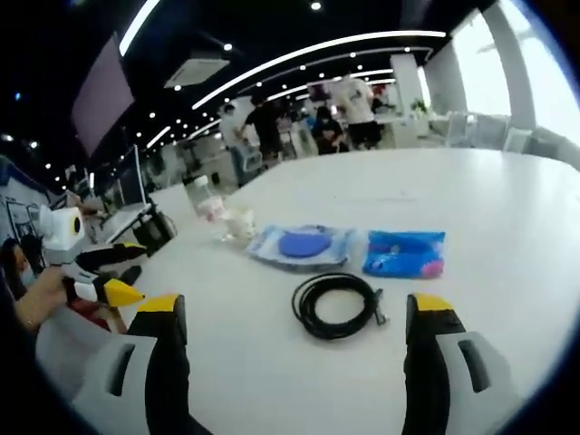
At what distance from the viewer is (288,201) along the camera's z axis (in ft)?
2.009

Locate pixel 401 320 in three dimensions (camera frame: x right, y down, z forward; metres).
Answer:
(0.133, 0.132, 0.185)

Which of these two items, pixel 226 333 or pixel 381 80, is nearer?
pixel 226 333

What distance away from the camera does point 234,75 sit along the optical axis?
3.504 meters

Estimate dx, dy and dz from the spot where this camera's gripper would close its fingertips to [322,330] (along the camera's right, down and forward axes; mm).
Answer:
(23, 84, 72)

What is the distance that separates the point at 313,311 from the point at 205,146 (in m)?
5.697

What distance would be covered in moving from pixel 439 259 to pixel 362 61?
6.380 meters

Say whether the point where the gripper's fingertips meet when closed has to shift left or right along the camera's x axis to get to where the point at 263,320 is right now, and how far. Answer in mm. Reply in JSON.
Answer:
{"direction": "left", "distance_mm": 56}

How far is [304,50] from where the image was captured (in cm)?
288.4

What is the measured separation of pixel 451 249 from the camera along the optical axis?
0.244 m

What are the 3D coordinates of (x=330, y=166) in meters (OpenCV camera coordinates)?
(0.169, -0.222, 0.864)

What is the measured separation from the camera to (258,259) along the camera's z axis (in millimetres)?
381

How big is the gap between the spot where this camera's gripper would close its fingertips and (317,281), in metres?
0.157

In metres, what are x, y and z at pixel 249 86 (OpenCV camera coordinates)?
(-1.295, -3.743, 4.640)

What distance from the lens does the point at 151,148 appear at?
4147 mm

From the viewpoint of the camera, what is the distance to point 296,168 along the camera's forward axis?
99.3 centimetres

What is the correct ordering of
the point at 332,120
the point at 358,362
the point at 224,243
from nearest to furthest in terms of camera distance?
the point at 358,362
the point at 224,243
the point at 332,120

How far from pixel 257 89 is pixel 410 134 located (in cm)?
459.0

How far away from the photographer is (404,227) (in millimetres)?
342

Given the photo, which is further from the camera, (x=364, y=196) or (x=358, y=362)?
(x=364, y=196)

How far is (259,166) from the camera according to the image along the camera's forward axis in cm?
287.6

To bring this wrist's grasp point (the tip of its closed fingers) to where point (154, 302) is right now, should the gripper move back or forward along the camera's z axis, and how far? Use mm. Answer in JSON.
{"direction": "back", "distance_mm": 49}

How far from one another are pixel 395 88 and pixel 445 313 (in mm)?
6371

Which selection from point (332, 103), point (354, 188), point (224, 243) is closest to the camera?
point (224, 243)

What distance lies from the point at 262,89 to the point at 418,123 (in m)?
4.580

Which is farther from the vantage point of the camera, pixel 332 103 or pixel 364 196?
pixel 332 103

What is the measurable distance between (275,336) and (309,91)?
132.69 inches
